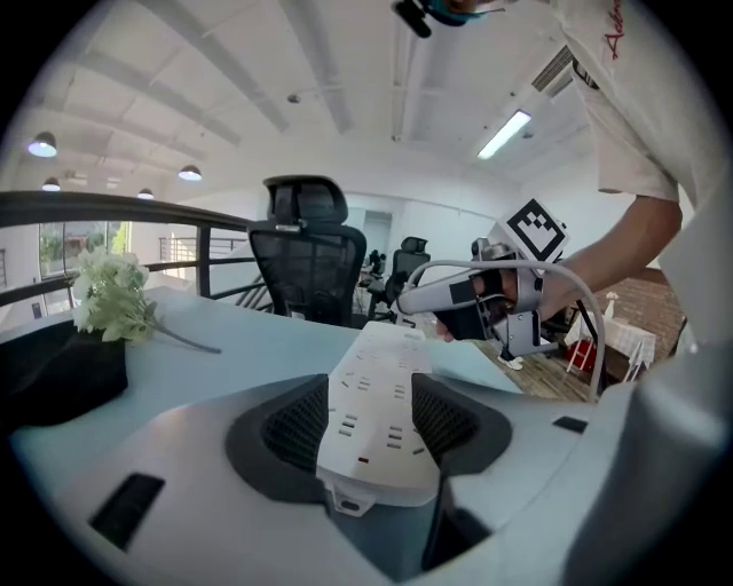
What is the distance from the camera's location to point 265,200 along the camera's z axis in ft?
12.211

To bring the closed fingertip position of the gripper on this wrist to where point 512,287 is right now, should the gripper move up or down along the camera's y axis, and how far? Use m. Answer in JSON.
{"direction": "up", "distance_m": 0.056}

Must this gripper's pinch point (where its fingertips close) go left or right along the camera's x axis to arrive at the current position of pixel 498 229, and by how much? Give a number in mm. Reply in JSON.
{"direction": "right", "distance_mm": 117}

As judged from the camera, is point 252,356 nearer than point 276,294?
Yes

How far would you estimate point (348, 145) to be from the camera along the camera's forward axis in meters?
3.032

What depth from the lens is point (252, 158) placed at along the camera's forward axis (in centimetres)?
316.0

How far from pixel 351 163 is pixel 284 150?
1.688 m

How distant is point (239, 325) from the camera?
0.243 metres

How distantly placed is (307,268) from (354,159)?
11.865 feet

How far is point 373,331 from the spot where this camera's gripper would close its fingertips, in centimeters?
13.5

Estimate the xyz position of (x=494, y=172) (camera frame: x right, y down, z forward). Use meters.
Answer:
(2.722, -2.607, 2.854)

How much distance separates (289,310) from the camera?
0.718 metres

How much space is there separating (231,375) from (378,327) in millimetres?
198

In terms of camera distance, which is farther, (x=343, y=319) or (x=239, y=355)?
(x=343, y=319)

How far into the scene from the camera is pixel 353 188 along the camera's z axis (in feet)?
10.644

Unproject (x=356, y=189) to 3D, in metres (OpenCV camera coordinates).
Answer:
(-0.271, -2.089, 3.244)

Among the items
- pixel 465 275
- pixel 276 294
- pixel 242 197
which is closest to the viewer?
pixel 465 275

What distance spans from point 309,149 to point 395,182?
2090 mm

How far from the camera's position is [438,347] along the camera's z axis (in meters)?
0.270

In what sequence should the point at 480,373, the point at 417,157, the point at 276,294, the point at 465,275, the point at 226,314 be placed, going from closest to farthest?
1. the point at 465,275
2. the point at 480,373
3. the point at 226,314
4. the point at 276,294
5. the point at 417,157

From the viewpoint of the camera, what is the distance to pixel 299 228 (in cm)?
53.7

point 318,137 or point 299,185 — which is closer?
point 299,185

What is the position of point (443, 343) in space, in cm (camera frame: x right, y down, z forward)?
(13.2, 9.5, 28.7)

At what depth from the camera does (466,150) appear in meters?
2.697

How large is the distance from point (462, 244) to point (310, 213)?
3530 millimetres

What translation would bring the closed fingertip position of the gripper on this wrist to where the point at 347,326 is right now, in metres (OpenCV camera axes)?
(-0.115, 0.119, 0.701)

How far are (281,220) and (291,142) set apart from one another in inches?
171.18
